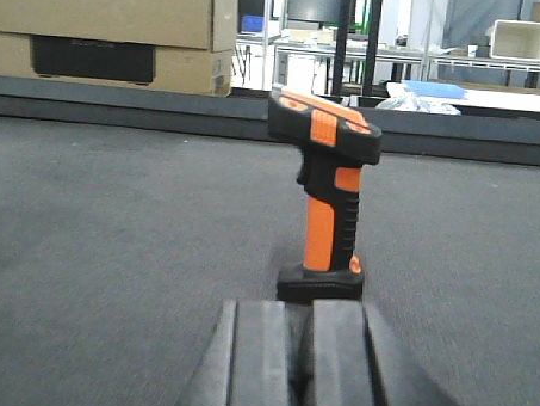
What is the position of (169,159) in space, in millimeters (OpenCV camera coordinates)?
(-159, -70, 950)

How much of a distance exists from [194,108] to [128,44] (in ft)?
0.586

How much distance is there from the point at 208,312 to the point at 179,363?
76 millimetres

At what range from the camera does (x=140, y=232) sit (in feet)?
2.127

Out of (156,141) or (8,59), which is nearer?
(156,141)

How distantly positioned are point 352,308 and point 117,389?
1.028 ft

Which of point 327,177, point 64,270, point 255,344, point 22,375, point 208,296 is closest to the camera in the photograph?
point 255,344

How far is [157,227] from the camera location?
0.666m

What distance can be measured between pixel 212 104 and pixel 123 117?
0.179m

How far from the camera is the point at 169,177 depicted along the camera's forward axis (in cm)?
85.6

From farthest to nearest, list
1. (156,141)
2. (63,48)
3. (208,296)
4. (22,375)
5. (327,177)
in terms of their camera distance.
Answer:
(63,48) → (156,141) → (208,296) → (327,177) → (22,375)

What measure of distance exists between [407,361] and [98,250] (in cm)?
53.9

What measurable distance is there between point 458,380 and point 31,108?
1.002 metres

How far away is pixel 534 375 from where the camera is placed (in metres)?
0.421

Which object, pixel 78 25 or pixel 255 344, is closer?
pixel 255 344

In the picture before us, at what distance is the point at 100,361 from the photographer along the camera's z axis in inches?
16.38

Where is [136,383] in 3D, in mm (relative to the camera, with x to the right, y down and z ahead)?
(-86, 117, 393)

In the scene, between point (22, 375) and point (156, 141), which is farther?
point (156, 141)

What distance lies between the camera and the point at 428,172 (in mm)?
959

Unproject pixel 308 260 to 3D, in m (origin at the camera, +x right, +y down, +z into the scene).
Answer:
(0.032, 0.048, 0.489)

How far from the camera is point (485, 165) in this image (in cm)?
103.8

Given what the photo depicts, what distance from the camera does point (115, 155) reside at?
0.955 metres

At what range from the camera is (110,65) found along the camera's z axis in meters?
1.147
